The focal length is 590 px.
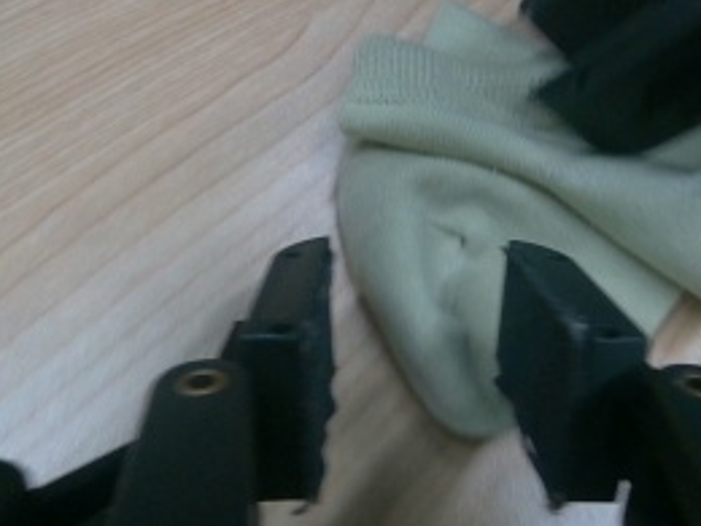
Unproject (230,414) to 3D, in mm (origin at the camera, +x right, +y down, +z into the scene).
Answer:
(-13, 17, 64)

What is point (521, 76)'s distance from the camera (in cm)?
11.7

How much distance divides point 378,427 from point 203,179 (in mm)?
64

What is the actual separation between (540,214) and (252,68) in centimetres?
7.9

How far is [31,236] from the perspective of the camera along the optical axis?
12.0cm

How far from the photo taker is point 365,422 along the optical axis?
0.106m

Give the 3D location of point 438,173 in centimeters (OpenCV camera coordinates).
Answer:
(1.6, -1.6, 10.5)

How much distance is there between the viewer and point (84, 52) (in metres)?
0.142

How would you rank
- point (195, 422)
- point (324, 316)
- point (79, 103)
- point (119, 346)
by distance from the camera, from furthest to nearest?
point (79, 103)
point (119, 346)
point (324, 316)
point (195, 422)

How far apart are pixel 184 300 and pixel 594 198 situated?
3.20 inches

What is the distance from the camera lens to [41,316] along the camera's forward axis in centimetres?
11.2

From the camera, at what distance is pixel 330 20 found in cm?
15.1

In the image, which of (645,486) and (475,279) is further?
(475,279)

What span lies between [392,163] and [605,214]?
4.1 cm

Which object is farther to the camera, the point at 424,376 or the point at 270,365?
the point at 424,376

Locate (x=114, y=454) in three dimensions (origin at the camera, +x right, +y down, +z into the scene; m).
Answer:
(-0.027, 0.022, 0.068)

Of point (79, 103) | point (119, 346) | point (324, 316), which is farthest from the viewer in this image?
point (79, 103)

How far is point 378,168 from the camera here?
10.8 cm

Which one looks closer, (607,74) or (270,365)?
(270,365)

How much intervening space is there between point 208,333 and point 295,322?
1.70 inches

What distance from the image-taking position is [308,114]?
137mm

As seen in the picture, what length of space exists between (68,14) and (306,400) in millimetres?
125

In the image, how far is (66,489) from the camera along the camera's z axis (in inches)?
2.51
